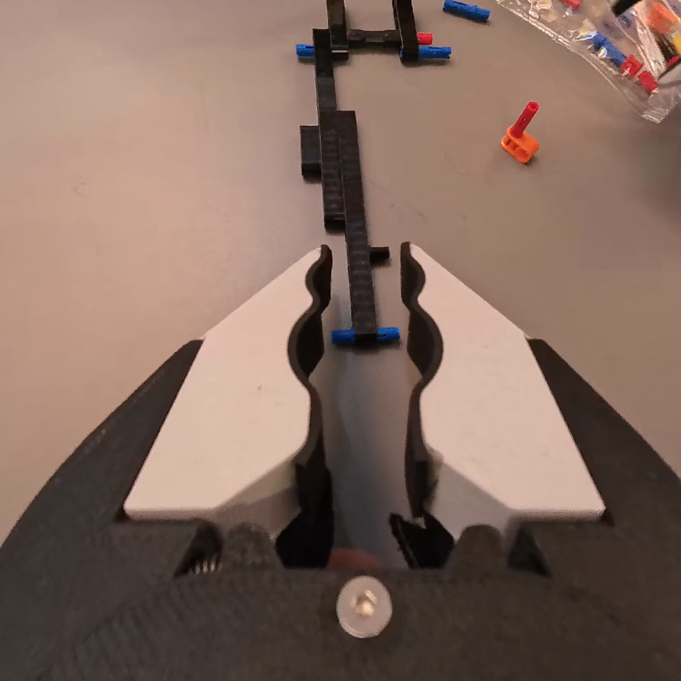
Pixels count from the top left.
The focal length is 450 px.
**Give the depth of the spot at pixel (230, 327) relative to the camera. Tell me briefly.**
I'd say 9.9 centimeters.

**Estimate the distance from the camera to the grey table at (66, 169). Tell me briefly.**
The grey table at (66, 169) sits about 17.6 centimeters away.

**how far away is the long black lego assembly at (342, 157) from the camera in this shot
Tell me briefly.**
Depth: 17.4 centimeters.

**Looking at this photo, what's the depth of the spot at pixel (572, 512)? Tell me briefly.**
It's about 6.3 centimeters away.

